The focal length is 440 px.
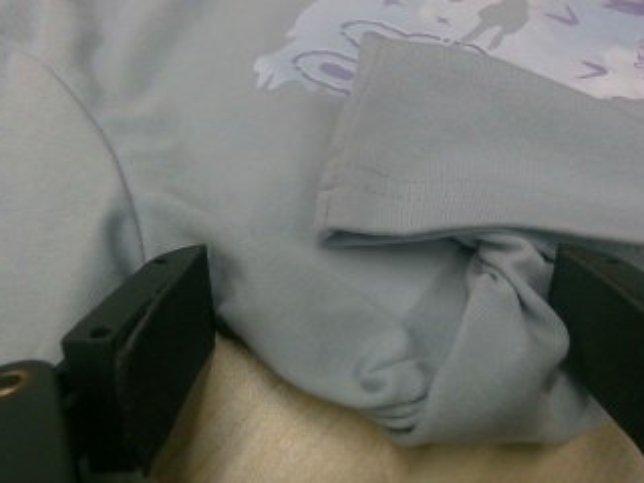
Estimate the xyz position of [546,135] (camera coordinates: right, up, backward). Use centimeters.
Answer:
(5.2, 2.4, -9.9)

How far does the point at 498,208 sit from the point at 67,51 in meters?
0.159

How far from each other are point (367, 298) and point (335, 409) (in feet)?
0.082

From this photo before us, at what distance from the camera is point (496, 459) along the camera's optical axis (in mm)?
76

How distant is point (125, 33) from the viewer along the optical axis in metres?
0.170

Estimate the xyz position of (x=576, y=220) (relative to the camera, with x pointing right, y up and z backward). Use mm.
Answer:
(53, 4, -89)

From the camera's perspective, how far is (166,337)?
0.235 feet

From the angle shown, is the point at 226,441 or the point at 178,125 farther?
the point at 178,125

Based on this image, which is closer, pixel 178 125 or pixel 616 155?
pixel 616 155

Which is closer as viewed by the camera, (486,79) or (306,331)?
(306,331)

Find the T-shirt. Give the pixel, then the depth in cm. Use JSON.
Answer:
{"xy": [433, 383], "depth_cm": 7.4}

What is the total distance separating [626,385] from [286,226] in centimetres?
7.4

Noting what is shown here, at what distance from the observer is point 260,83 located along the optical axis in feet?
0.508

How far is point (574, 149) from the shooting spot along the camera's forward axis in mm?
97

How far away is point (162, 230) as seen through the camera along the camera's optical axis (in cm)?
9.6

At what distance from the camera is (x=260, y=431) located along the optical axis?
90 millimetres

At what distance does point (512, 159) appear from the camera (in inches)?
3.83

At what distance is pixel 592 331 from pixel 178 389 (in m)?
0.073
